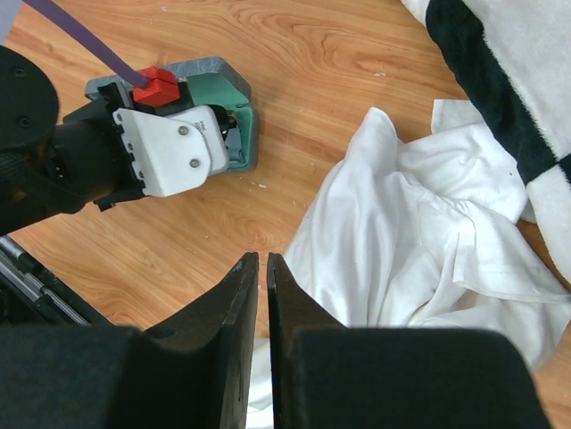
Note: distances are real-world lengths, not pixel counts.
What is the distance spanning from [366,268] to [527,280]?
0.356 ft

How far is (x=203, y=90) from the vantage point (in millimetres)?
356

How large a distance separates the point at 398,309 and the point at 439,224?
0.072m

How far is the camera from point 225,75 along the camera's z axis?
332mm

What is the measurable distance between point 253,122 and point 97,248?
24.1cm

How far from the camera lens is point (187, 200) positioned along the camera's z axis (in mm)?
412

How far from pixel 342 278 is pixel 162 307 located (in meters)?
0.229

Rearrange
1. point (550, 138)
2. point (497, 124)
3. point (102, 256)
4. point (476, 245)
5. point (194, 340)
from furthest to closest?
point (102, 256) > point (476, 245) > point (497, 124) > point (550, 138) > point (194, 340)

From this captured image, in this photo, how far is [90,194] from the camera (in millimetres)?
257

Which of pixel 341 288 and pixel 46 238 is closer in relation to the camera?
pixel 341 288

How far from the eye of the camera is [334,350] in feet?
0.109

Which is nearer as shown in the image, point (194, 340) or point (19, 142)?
point (194, 340)

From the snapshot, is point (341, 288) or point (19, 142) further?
point (341, 288)

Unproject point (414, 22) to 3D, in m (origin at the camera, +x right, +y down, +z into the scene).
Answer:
(0.118, -0.175, 0.351)

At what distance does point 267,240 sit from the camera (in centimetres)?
37.2

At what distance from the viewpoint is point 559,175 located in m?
0.217

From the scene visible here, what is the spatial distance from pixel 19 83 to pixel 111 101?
0.084 meters

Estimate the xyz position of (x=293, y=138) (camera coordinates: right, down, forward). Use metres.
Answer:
(0.008, -0.075, 0.377)

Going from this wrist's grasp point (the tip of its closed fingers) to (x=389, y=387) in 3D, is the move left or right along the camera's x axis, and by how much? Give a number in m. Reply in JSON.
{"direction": "right", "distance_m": 0.017}

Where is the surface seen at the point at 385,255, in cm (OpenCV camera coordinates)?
(7.0, 2.8, 27.1)

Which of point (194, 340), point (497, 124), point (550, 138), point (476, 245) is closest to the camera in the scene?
point (194, 340)

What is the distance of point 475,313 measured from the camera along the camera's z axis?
25.1 cm

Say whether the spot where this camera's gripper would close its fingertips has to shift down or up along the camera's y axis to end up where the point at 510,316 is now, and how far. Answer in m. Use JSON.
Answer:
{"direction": "down", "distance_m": 0.051}

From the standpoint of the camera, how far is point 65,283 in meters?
0.471

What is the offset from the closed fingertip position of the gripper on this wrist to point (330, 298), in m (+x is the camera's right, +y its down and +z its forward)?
(0.039, 0.036, 0.106)

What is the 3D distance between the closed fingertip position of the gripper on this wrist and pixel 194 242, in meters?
0.267

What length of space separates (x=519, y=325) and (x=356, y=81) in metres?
0.242
